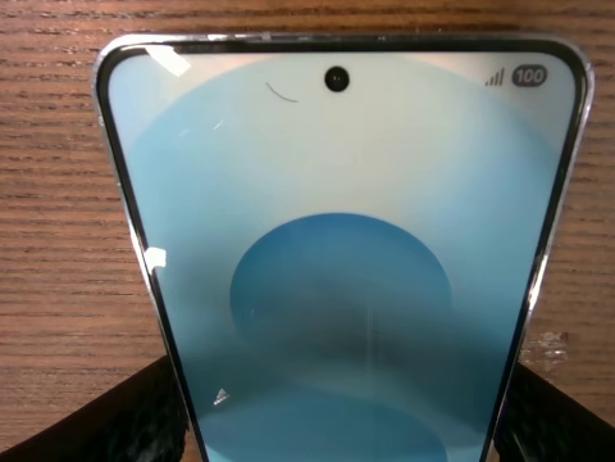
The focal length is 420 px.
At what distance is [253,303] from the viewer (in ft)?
0.26

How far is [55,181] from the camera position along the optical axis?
0.08 metres

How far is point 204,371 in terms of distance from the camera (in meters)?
0.09

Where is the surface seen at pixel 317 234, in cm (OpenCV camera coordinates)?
(0.2, 0.1, 7.0)

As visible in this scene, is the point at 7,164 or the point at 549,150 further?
the point at 7,164

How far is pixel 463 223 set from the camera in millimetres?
66

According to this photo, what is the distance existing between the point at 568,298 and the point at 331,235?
0.184ft

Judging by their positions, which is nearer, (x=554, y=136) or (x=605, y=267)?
(x=554, y=136)

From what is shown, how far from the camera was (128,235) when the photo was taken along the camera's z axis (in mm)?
85

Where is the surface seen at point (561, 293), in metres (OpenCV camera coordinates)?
(0.055, 0.013, 0.084)

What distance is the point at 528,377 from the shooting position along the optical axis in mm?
79

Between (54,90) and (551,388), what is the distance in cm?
10.2

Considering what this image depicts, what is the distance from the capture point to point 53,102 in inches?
2.89

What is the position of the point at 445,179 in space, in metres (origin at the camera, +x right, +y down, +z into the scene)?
(0.021, -0.008, 0.063)

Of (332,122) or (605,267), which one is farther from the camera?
(605,267)

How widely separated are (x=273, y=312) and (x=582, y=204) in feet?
0.20

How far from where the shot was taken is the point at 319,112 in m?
0.06

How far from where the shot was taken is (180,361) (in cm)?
8.7

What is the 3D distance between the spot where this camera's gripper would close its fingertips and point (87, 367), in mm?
61

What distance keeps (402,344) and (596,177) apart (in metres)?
0.05

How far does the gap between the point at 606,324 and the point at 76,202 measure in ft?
0.37

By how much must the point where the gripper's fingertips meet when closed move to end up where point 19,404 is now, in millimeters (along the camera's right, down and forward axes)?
(-81, 11, 17)

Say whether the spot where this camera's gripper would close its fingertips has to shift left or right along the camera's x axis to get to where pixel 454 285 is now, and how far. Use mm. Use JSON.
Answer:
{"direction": "right", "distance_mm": 19}

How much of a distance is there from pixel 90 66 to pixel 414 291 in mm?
66
